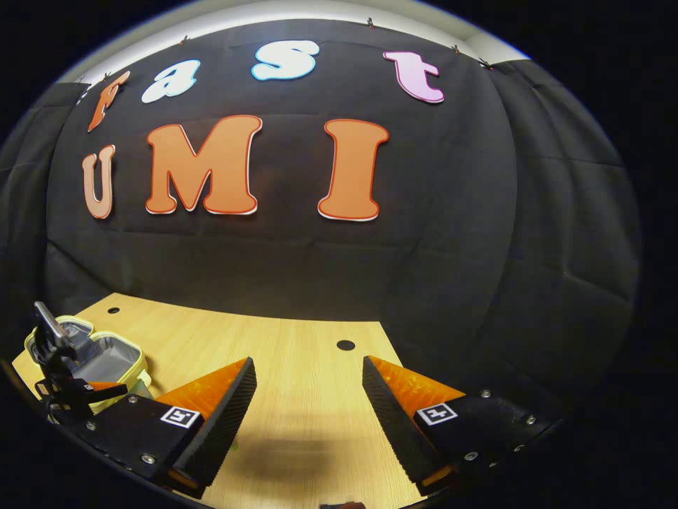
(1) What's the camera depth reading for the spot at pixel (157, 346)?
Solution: Around 42.0 centimetres
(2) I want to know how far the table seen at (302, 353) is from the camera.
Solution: Around 54.3 centimetres
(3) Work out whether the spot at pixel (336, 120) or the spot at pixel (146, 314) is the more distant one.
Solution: The spot at pixel (146, 314)
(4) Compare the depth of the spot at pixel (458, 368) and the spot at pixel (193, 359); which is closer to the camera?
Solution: The spot at pixel (193, 359)
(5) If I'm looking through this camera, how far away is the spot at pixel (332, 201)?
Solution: Around 56.3 centimetres
